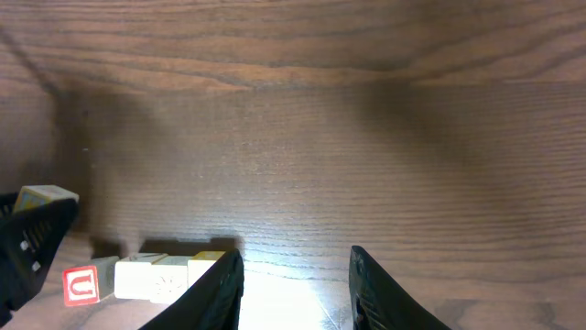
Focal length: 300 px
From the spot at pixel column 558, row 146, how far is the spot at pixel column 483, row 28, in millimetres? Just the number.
116
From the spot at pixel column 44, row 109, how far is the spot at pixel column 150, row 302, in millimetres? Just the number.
211
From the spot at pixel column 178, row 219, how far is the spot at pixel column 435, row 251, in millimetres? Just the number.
225
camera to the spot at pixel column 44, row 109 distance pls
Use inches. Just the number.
11.2
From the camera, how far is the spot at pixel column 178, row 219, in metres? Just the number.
0.268
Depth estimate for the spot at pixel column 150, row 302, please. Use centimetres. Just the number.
26.6
